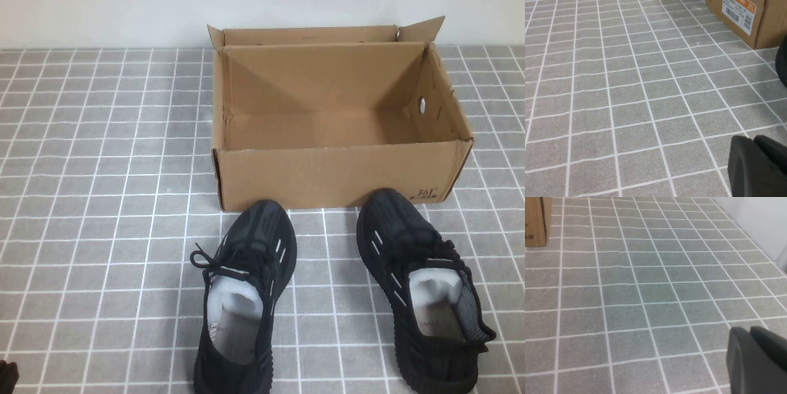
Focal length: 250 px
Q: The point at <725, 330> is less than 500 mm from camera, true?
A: yes
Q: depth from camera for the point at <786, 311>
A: 365 mm
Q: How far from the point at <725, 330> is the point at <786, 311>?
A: 111 mm
